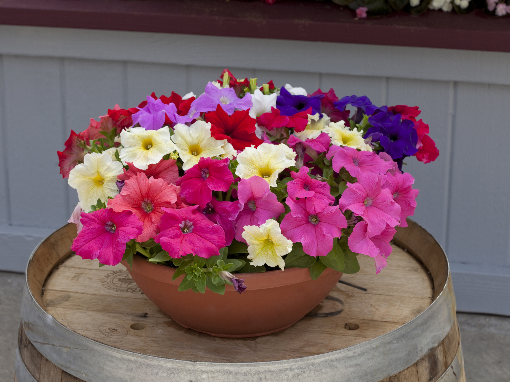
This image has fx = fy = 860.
Query: How much does the lavender petunia flower seen at (221, 100) measure along its longest side?
(a) 88 mm (b) 138 mm
Result: (a)
Query: What gripper opening do I need for the magenta petunia flower seen at (106, 235)?
(a) 168 mm (b) 93 mm
Result: (b)
Query: How broad is the pale yellow petunia flower seen at (95, 179)?
(a) 45 mm (b) 78 mm (c) 26 mm
Result: (b)
Query: The petunia plant seen at (244, 181) — real length?
(a) 494 mm (b) 876 mm
Result: (a)
Query: camera to the lavender petunia flower seen at (221, 100) distance pls
(a) 1301 mm (b) 2413 mm
Result: (a)
